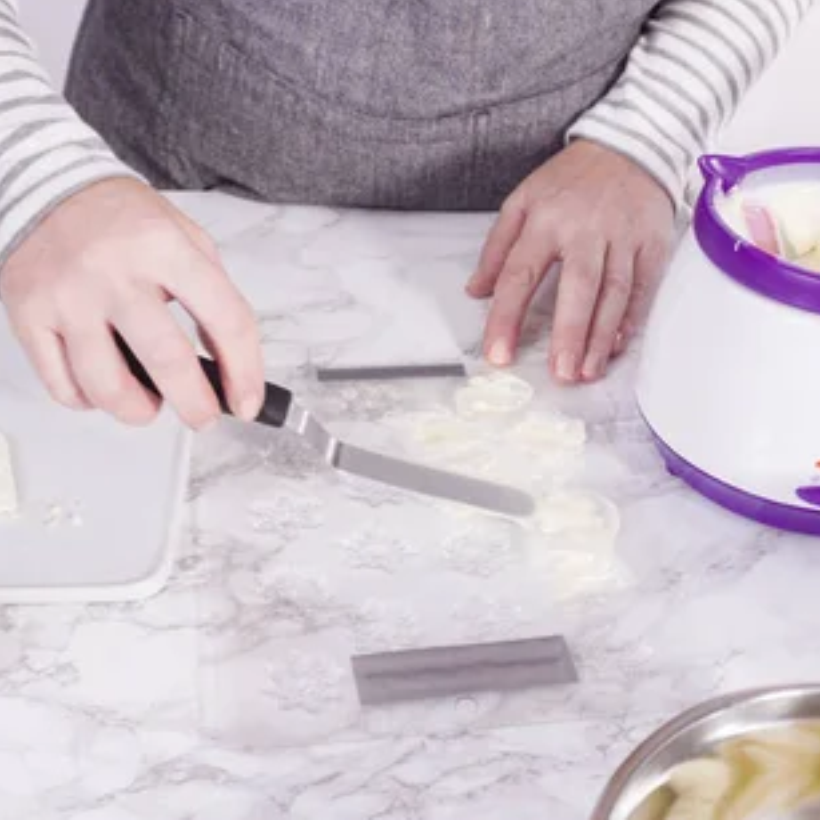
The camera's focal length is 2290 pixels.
The white cutting board near <54, 471> is at a depth of 43.8 inches.
Measured from the camera, the spot at <674, 679> is 40.8 inches away.
The estimated distance from the offset spatula near <356, 458> to the white cutting board near <54, 471> is 5.8 inches.
The spot at <12, 423> and the spot at <714, 410> sit about 13.7 inches from each other.
Between the spot at <300, 637> and the spot at <674, 679>, the distance is 6.7 inches.
Measured from the camera, the offset spatula near <356, 458> is 44.5 inches away.
The spot at <300, 637> appears at a camera distance of 40.9 inches.
